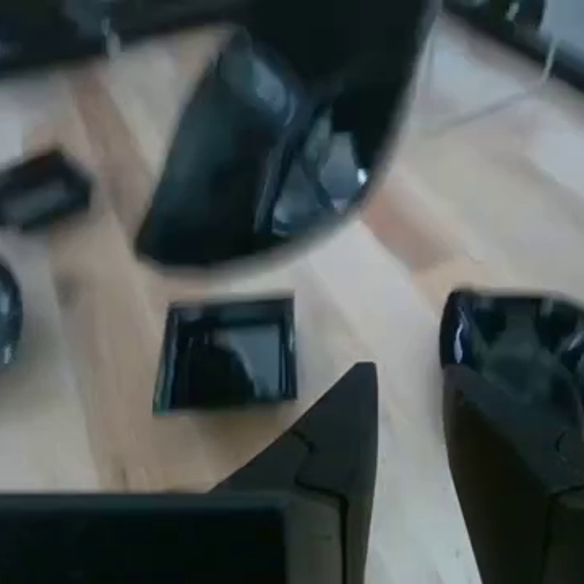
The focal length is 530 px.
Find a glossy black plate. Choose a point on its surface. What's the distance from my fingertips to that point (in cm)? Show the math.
Where the fingertips would meet: at (412, 384), depth ≈ 10.9 cm
Glossy black plate: at (227, 347), depth ≈ 25.8 cm
Forward = object depth - fingertip depth = 25.8 - 10.9 = 14.9 cm
Right of the fingertips ≈ -7.6 cm
Down from the fingertips ≈ 0.8 cm
Straight-line distance = √(forward² + right² + down²) = √(14.9² + (-7.6)² + 0.8²) = 16.7 cm
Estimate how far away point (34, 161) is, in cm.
35.1
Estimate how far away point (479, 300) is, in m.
0.25
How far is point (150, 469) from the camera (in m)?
0.23
